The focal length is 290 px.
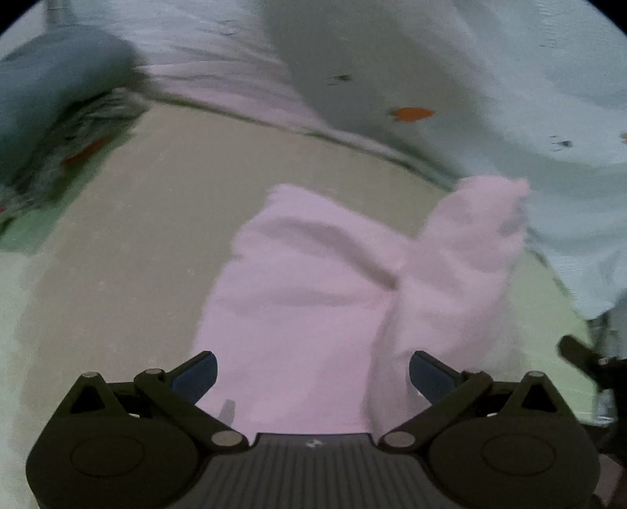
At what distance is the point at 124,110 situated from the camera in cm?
26.8

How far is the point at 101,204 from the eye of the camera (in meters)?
0.249

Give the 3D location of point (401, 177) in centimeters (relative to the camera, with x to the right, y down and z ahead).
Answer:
(14.7, -19.3, 46.9)

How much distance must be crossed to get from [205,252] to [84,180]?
7.82 inches

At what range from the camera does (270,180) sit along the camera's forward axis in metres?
0.350

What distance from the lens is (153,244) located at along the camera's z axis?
9.91 inches

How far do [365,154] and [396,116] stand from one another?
0.296 ft

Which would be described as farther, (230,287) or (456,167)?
(456,167)

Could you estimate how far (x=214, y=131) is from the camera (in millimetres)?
368

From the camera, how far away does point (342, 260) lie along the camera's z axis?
0.287 metres

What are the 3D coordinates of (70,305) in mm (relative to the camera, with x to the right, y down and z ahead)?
(-219, 15, 193)

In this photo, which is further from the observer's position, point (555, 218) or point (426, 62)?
point (555, 218)

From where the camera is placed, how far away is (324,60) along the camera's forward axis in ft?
1.128

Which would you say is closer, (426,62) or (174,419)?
(174,419)

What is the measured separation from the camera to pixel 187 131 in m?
0.348

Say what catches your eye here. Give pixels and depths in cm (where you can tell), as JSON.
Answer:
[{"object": "green checked bed sheet", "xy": [137, 219], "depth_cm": 25.8}, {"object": "pale pink garment", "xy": [306, 298], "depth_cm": 26.8}, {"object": "raised hump", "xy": [463, 266]}]

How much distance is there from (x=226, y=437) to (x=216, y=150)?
38.1 cm

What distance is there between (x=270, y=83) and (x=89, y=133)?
29.0 centimetres
